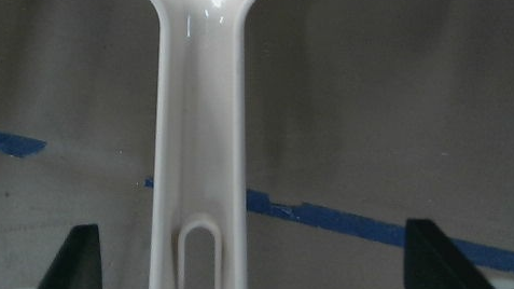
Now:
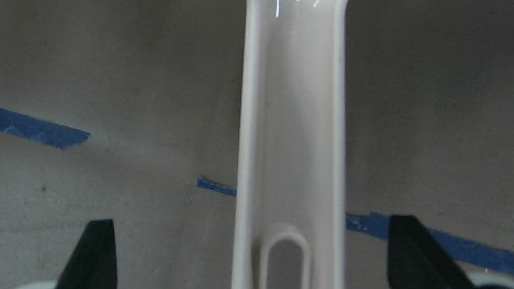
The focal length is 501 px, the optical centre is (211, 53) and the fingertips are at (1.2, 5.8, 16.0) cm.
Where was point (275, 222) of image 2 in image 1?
[191, 213]
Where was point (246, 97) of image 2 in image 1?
[159, 108]
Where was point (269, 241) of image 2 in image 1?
[185, 229]
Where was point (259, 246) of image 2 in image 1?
[177, 235]
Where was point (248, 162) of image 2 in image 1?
[165, 162]
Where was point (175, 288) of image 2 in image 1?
[128, 279]
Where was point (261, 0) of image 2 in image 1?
[171, 19]
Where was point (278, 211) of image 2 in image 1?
[194, 204]
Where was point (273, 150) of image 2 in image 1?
[188, 151]
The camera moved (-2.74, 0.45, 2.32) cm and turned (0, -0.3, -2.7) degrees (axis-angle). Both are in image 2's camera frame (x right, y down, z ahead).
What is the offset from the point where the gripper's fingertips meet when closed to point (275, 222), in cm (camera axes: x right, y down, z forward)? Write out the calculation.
Match in image 1: (191, 213)
Lens distortion: small
With the camera's turn undone = (191, 213) rotated by (0, 0.3, 2.7) degrees = (186, 212)
Parallax in x = 186 - 275 = -89 px
Pixels from centre = 186 - 211 = -25 px
Depth = (focal length · move right - pixels from centre · move ahead) / parallax = (501 · (-2.74) - (-25) · 2.32) / (-89) = (-1372.74 - (-58)) / (-89) = -1314.74 / (-89) = 14.8 cm
Right of the camera = (x - centre x) · depth / focal length = (275 - 211) · 14.8 / 501 = 1.9 cm
Down from the camera = (y - centre y) · depth / focal length = (222 - 53) · 14.8 / 501 = 5.0 cm
Offset = (right, down, depth) - fingertips = (1.9, 5.0, 14.8) - (1.2, 5.8, 16.0) = (0.7, -0.8, -1.2) cm
Would the fingertips close on that exact spot? yes
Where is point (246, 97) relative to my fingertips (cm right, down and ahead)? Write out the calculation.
Match in image 1: (159, 108)
Lens distortion: small
With the camera's turn undone = (159, 108) rotated by (0, 0.3, 2.7) degrees = (159, 106)
Parallax in x = 159 - 246 = -87 px
Pixels from centre = 159 - 211 = -52 px
Depth = (focal length · move right - pixels from centre · move ahead) / parallax = (501 · (-2.74) - (-52) · 2.32) / (-87) = (-1372.74 - (-120.64)) / (-87) = -1252.1 / (-87) = 14.4 cm
Right of the camera = (x - centre x) · depth / focal length = (246 - 211) · 14.4 / 501 = 1.0 cm
Down from the camera = (y - centre y) · depth / focal length = (97 - 53) · 14.4 / 501 = 1.3 cm
Offset = (right, down, depth) - fingertips = (1.0, 1.3, 14.4) - (1.2, 5.8, 16.0) = (-0.2, -4.5, -1.6) cm
Would the fingertips close on that exact spot? no
